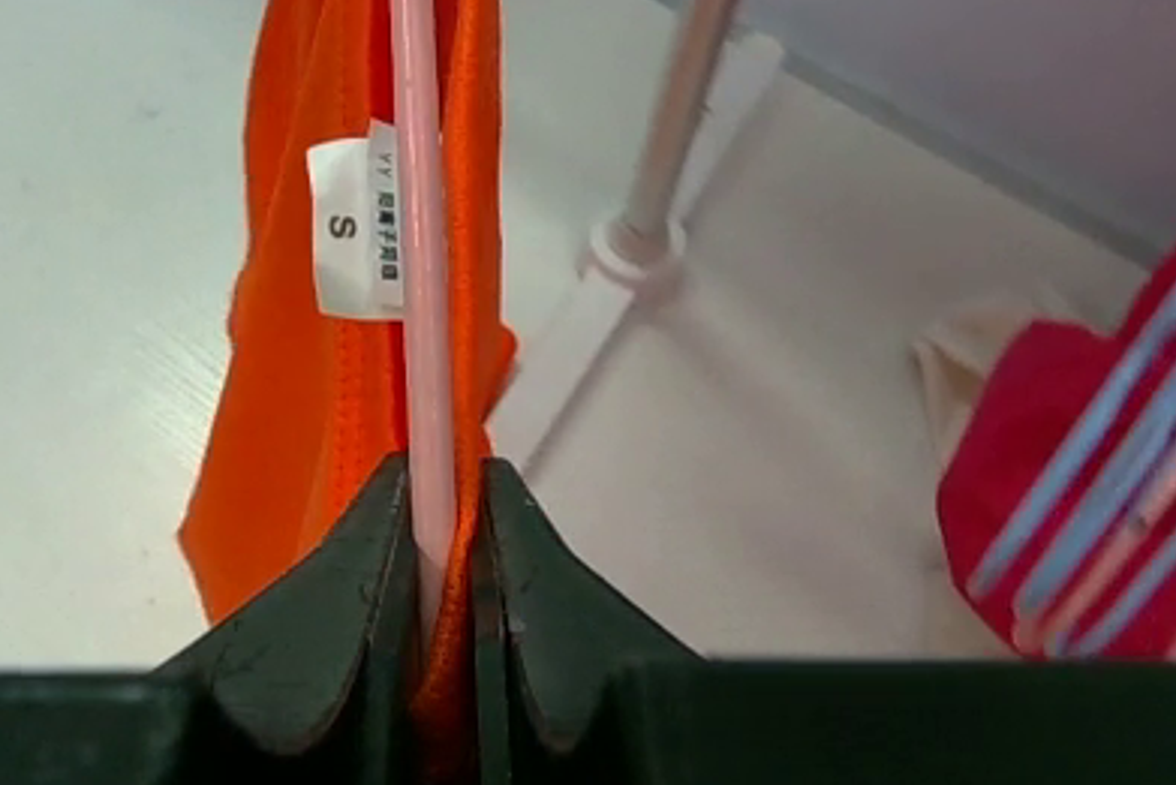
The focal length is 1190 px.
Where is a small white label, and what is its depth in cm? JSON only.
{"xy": [350, 169], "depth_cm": 13.7}
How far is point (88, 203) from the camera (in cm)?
70.4
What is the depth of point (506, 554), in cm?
10.4
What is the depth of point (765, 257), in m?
0.689
